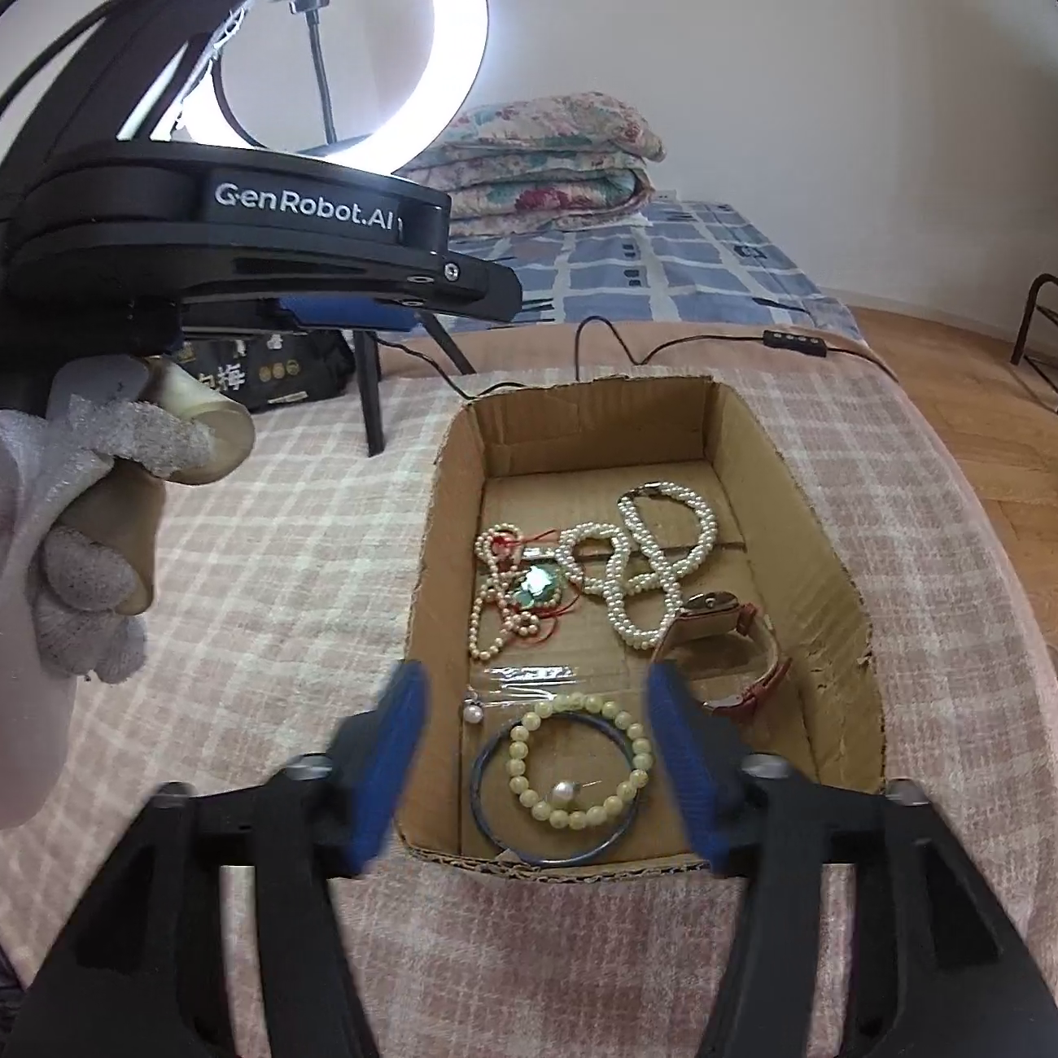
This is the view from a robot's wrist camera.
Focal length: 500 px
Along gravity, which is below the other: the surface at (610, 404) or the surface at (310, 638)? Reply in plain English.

The one that's lower is the surface at (310, 638).

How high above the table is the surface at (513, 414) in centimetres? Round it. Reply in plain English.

Relative to the table, the height of the surface at (513, 414) is 5cm.

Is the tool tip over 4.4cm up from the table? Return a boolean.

True.

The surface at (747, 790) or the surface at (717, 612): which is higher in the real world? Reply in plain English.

Of the surface at (747, 790) and the surface at (717, 612), the surface at (747, 790) is higher.

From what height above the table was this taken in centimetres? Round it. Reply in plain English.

The camera is 21cm above the table.

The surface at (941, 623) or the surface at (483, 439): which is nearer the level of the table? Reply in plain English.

The one that's lower is the surface at (941, 623).

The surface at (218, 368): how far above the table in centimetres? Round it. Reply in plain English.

Relative to the table, the height of the surface at (218, 368) is 6cm.

